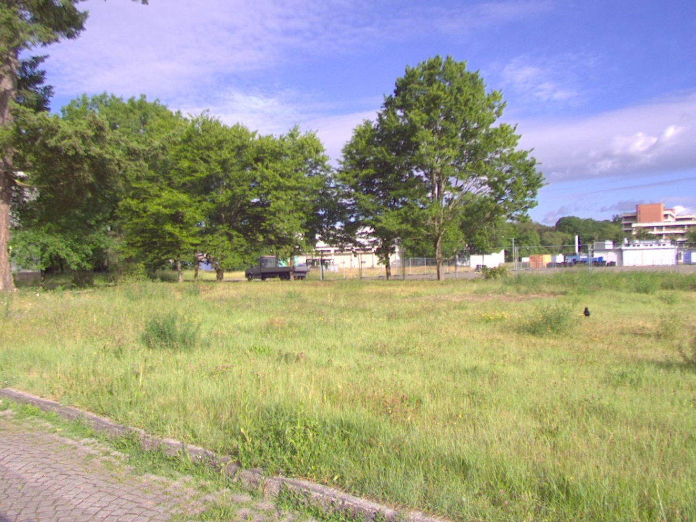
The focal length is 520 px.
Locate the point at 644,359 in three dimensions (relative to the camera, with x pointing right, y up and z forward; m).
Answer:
(4.29, -1.39, 8.06)

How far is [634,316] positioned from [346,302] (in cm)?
803

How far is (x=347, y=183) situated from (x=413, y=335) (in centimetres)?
1956

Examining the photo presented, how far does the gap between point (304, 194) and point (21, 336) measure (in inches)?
950

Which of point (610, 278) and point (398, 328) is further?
point (610, 278)

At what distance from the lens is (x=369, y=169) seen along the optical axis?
28.6 metres

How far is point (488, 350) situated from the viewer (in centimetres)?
846

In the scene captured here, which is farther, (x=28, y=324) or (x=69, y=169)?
(x=69, y=169)

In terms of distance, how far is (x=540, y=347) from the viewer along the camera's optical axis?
899 cm

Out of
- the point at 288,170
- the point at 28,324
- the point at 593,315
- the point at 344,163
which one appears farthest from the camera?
the point at 288,170

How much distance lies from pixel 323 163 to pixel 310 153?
103cm

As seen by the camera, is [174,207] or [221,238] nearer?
[174,207]

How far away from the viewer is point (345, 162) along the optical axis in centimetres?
3108

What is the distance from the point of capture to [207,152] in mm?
33237

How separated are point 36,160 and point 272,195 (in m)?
15.4

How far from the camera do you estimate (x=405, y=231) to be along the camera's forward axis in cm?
2553

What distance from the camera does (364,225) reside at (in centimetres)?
3039

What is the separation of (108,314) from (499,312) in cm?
890

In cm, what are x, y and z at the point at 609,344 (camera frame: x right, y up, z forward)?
(434, -135, 917)

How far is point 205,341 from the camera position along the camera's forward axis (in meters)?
8.40

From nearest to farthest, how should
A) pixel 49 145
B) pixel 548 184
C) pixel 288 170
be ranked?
pixel 49 145
pixel 548 184
pixel 288 170

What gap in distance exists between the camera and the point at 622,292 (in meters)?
18.4

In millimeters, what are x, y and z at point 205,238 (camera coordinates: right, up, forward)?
(-9522, 1467, 34341)
